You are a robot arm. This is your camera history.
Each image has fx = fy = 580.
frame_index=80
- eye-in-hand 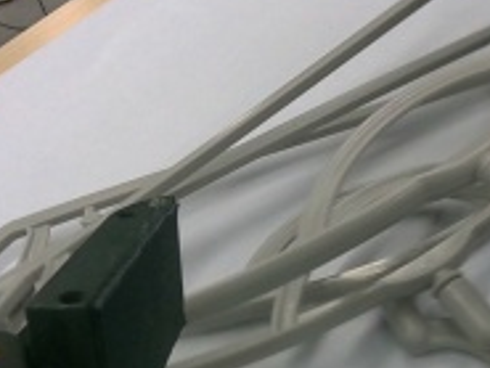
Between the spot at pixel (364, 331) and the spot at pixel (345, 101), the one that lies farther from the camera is the spot at pixel (345, 101).
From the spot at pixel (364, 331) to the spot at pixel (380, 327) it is 0.6 cm.
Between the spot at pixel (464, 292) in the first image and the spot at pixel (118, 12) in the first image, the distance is 39.7 cm.
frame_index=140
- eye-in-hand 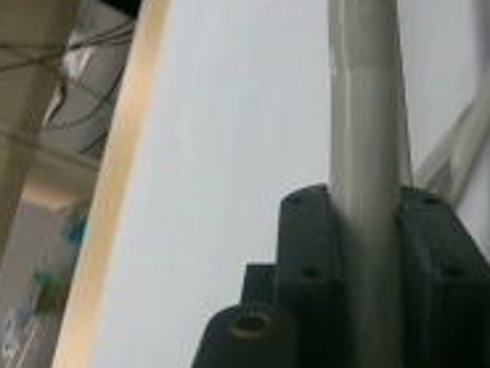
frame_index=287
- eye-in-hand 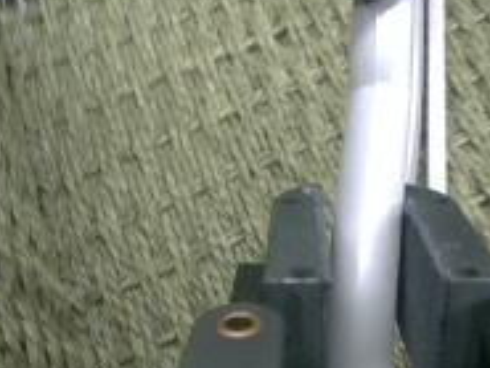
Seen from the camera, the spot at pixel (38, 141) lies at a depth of 22.8 cm.
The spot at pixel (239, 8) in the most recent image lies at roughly 24.6 cm from the camera.
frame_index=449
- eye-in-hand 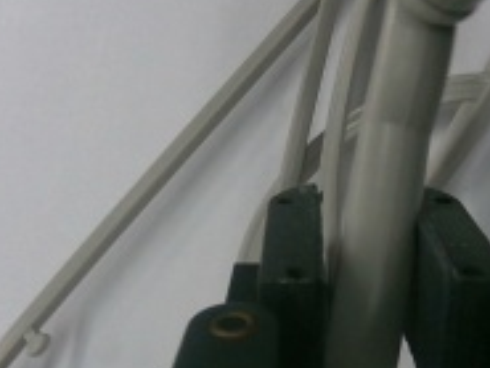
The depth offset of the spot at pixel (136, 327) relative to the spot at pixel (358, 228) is 14.0 cm.
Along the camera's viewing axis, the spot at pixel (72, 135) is 30.8 cm out.
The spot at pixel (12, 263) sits 29.4 cm from the camera.
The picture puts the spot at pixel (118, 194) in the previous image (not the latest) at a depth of 21.6 cm.
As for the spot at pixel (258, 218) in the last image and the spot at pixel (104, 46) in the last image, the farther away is the spot at pixel (104, 46) in the last image.
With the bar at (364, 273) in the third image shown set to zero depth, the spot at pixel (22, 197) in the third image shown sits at 9.3 cm.
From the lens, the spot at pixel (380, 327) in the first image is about 21.7 cm away.
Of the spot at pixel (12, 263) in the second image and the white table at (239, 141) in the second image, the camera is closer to the white table at (239, 141) in the second image.
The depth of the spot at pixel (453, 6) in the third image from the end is 26.0 cm.
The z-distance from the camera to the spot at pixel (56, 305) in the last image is 24.0 cm.
